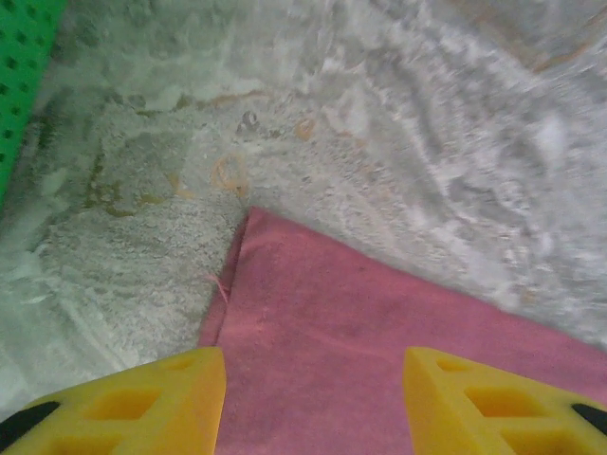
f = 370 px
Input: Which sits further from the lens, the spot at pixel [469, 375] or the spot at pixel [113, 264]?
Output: the spot at pixel [113, 264]
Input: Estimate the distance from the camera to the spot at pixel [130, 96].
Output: 13.4 cm
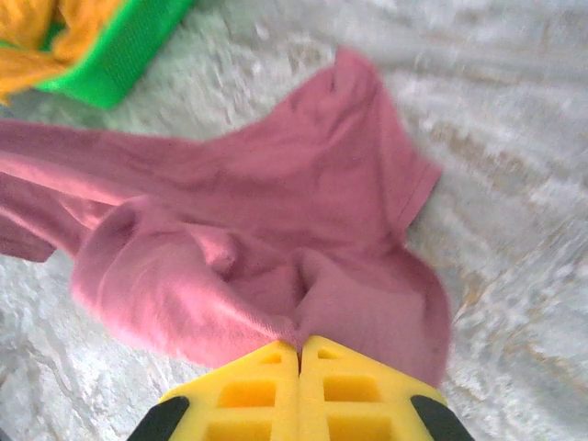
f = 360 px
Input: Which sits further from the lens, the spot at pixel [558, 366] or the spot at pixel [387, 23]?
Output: the spot at pixel [387, 23]
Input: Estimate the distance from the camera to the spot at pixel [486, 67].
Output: 40.0 cm
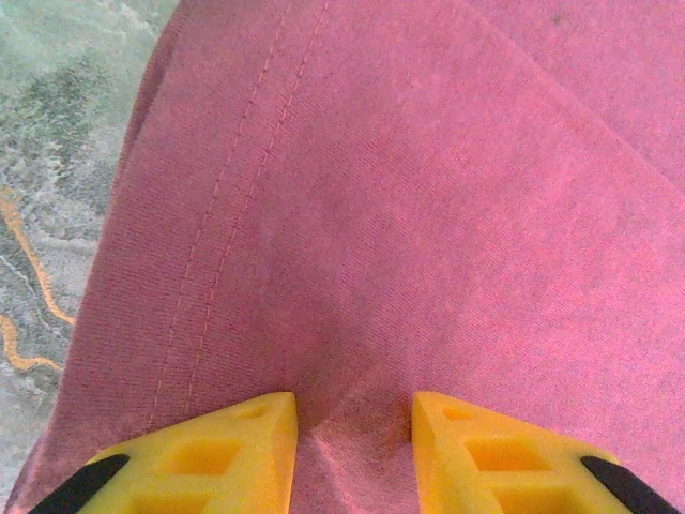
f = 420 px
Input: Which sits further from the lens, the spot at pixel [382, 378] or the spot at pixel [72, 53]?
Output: the spot at pixel [382, 378]
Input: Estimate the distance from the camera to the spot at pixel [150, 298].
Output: 8.4 cm
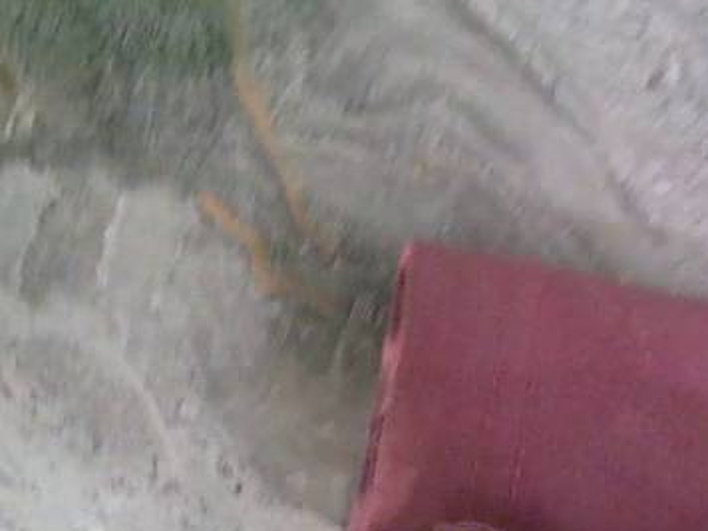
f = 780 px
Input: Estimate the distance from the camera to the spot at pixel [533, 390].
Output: 13.4 cm
